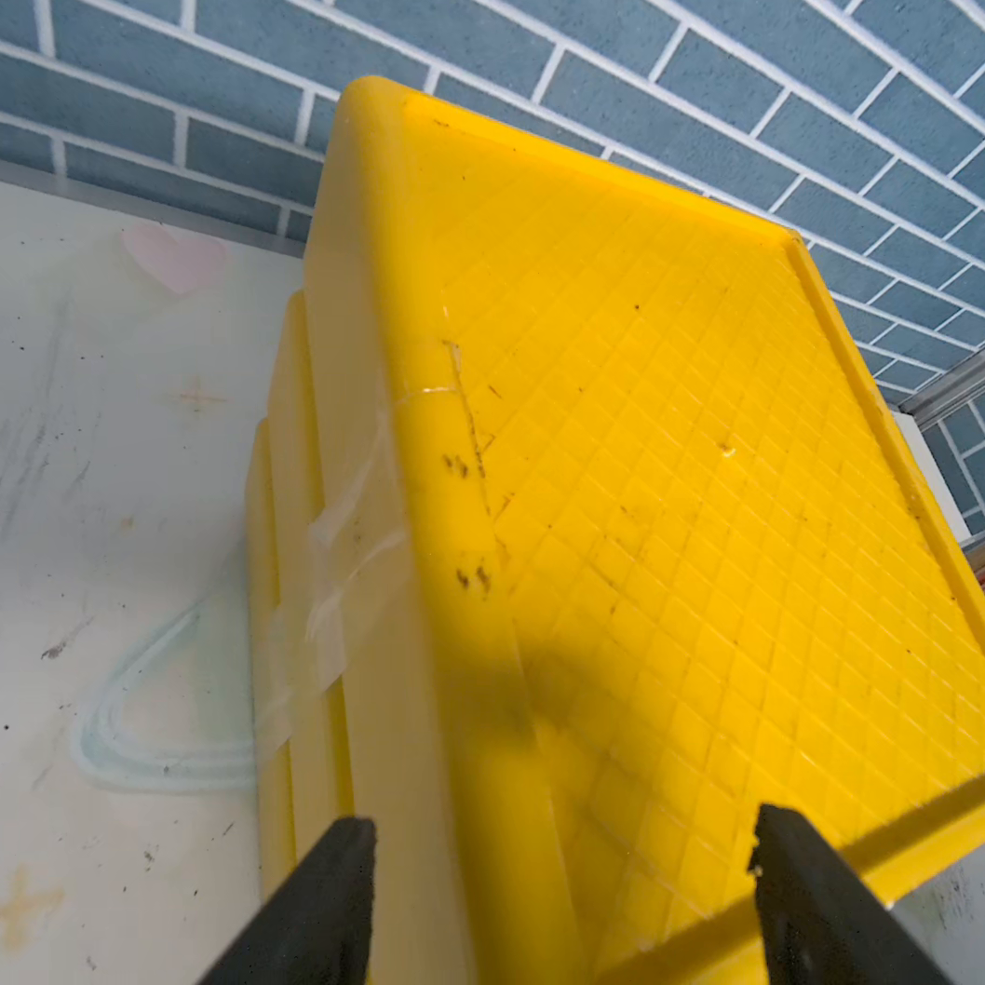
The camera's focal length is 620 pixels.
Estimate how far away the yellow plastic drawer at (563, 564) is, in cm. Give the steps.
Real size ~ 20.1 cm
Endpoints: (335, 124), (756, 935)
Size in the image = sqrt((756 - 335)**2 + (935 - 124)**2) = 914 px
Depth = focal length * real size / size in the image = 620 * 20.1 / 914 = 13.6 cm
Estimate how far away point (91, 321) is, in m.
0.327
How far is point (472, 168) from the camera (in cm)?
17.2
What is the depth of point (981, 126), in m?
0.473
